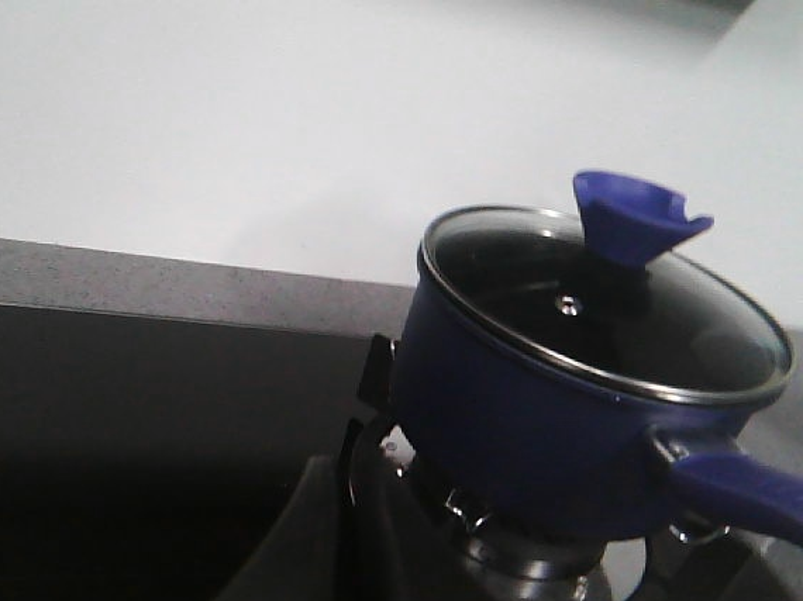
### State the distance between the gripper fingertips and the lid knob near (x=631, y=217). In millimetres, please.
~211 mm

